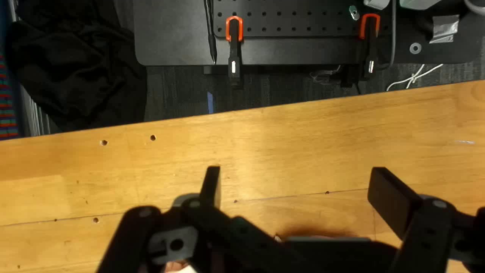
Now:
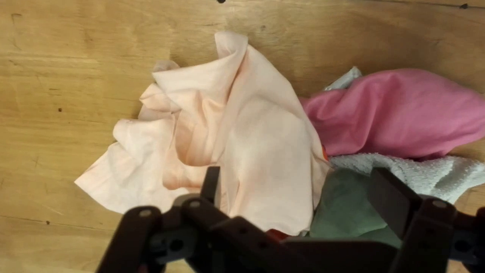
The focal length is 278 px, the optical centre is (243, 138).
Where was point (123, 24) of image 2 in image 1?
hidden
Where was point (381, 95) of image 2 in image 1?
hidden
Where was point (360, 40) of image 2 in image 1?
[276, 219]
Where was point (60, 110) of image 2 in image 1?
out of view
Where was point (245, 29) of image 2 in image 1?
hidden
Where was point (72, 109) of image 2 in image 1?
out of view
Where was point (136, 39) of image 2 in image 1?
hidden
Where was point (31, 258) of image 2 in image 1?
out of view
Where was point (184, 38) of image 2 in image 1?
hidden
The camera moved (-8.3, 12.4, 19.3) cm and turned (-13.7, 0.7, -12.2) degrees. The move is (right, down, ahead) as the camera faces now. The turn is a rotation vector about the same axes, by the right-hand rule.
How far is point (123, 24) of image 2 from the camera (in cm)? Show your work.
Match in image 1: hidden, so can't triangulate
Depth ≈ 28.6 cm
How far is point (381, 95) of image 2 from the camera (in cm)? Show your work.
Match in image 1: hidden, so can't triangulate
Depth ≈ 24.7 cm
